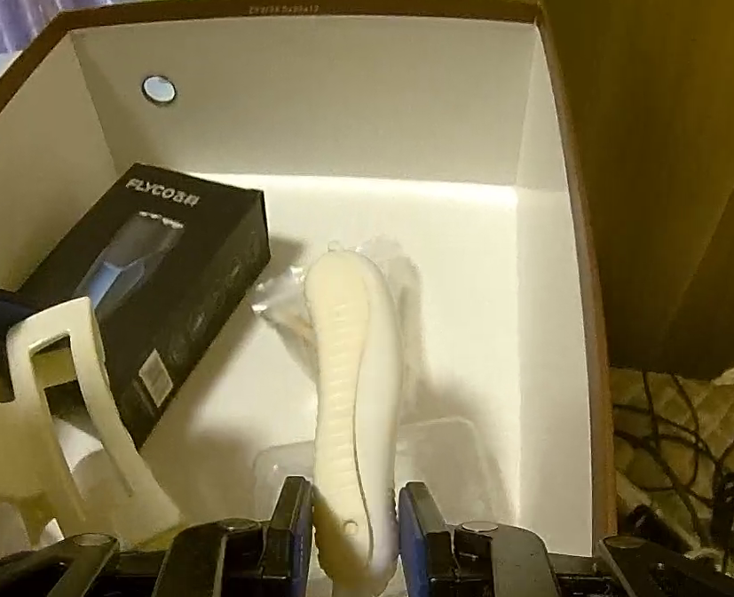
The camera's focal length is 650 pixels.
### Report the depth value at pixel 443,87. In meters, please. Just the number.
0.322

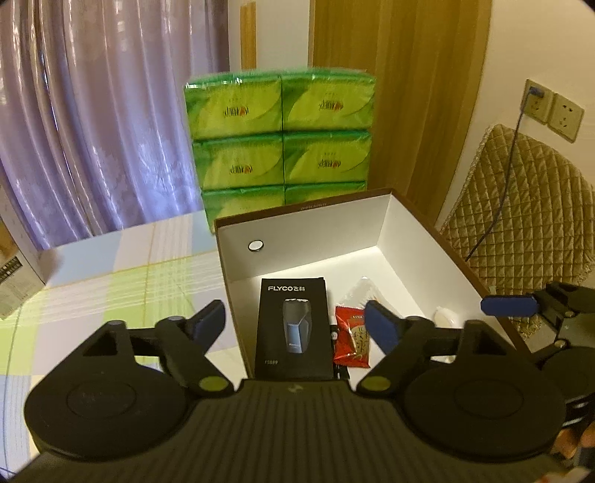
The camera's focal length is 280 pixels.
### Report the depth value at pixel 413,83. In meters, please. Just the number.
0.485

